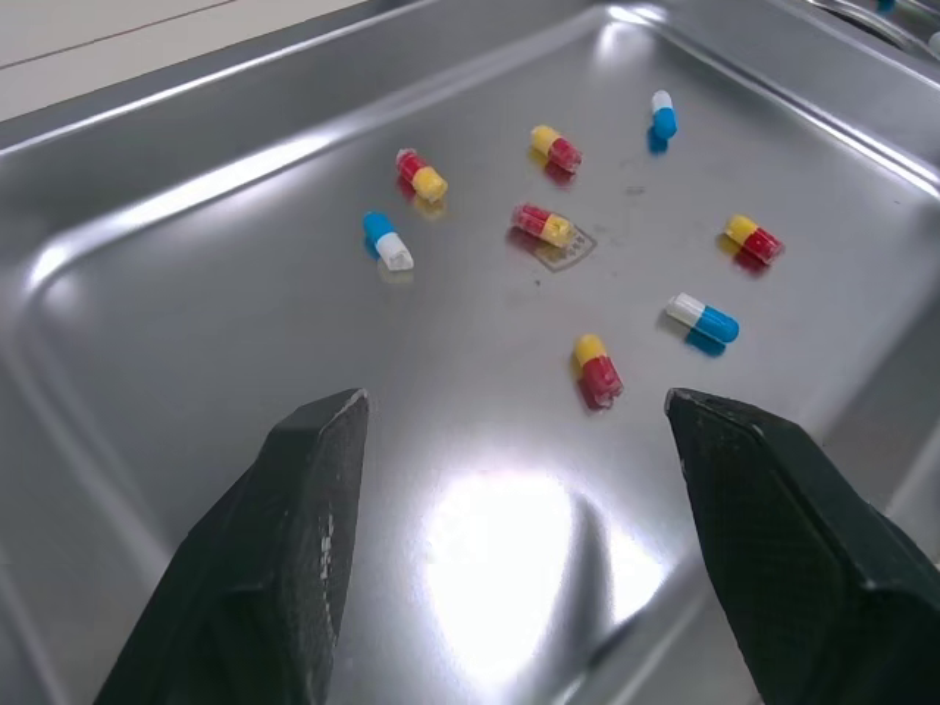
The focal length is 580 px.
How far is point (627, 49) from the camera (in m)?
0.242
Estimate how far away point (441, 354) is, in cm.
14.7
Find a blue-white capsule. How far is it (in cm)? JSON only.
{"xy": [384, 238], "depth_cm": 16.0}
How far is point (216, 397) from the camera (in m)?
0.134
